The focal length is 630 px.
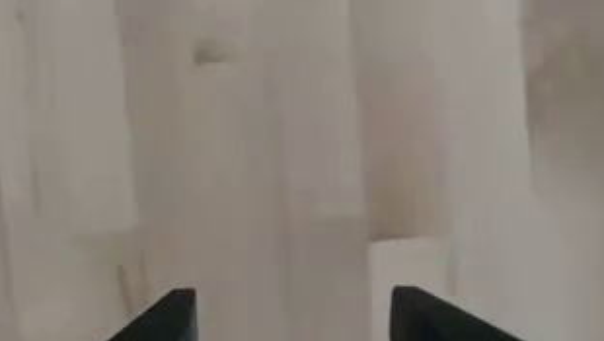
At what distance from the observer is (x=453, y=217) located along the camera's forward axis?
379mm

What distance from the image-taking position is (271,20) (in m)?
0.387

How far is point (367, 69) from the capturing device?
382 millimetres

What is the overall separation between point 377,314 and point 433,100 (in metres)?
0.133

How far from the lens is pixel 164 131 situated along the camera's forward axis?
39.8 centimetres

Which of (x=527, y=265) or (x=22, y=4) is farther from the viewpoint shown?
(x=22, y=4)

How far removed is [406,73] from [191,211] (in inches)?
6.16

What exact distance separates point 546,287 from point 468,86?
0.125 meters

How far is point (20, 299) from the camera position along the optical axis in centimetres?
41.6

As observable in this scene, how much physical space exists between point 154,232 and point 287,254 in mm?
88

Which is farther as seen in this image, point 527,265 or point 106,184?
point 106,184

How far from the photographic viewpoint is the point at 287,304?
0.394 metres

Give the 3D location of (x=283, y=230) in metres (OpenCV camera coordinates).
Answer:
(-0.013, 0.038, 0.392)

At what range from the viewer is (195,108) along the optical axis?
39.5 cm

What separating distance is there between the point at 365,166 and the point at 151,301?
0.165m

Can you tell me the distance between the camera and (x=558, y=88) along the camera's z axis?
370mm

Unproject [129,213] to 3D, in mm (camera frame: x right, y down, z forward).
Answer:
(-114, 28, 403)

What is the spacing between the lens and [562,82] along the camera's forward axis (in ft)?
1.213

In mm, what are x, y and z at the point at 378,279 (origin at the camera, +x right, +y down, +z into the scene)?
(46, 67, 386)

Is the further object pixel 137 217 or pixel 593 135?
pixel 137 217

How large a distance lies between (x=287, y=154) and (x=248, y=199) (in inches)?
1.47
